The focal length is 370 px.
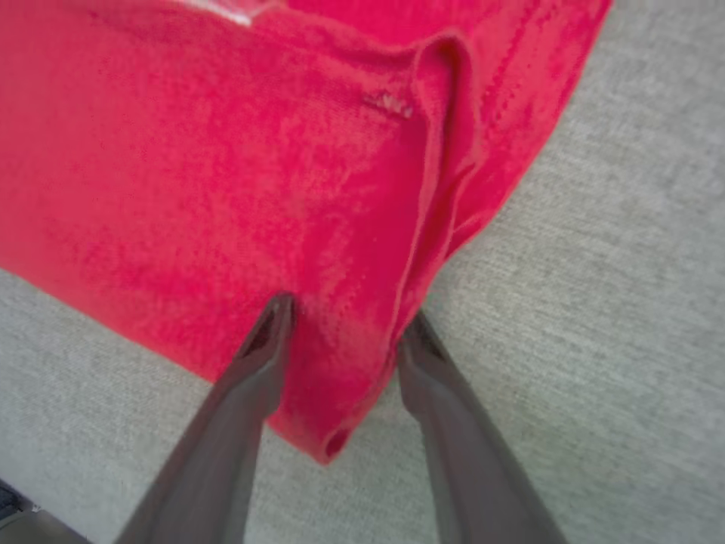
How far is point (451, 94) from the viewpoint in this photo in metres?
0.083

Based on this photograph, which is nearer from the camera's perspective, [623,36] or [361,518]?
[623,36]

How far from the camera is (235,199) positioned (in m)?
0.099

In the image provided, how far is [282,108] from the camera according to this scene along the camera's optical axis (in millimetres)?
93

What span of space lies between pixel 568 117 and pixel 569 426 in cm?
7.3

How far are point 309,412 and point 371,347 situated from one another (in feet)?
0.092

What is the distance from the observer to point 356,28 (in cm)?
8.4

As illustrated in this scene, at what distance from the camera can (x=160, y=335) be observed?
10.9cm

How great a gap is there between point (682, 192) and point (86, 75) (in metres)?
0.157

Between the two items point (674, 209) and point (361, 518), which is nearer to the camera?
point (674, 209)

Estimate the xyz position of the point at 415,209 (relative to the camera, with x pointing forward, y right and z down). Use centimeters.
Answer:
(8.8, 1.2, -1.4)

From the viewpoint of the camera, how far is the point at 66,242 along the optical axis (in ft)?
0.356

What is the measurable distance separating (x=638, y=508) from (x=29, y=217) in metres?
0.195

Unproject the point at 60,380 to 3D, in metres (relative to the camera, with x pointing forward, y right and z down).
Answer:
(0.118, -0.106, 0.038)

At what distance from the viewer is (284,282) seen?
100 millimetres

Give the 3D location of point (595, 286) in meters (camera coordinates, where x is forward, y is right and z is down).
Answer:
(0.090, 0.053, 0.003)

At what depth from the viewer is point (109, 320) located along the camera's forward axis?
110 millimetres

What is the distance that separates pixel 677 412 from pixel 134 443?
0.511ft

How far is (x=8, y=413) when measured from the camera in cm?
12.8

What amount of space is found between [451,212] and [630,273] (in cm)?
4.3
